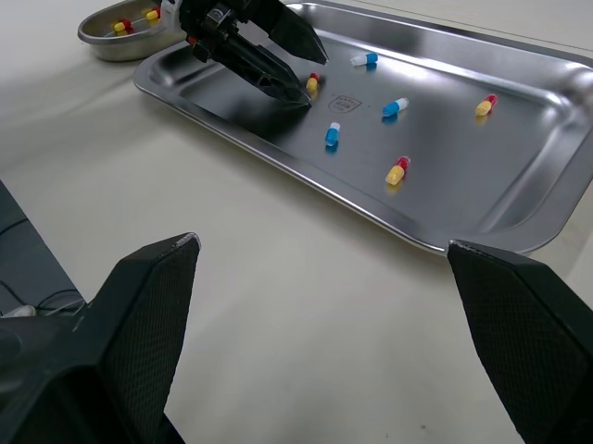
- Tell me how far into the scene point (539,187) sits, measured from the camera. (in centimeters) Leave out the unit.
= 19.1
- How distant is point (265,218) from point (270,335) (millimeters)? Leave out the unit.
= 69
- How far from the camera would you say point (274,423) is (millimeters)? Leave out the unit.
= 132
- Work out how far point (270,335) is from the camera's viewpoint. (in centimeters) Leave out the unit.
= 15.5
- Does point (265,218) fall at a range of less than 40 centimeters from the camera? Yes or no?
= Yes
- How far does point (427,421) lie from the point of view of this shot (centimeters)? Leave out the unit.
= 12.6
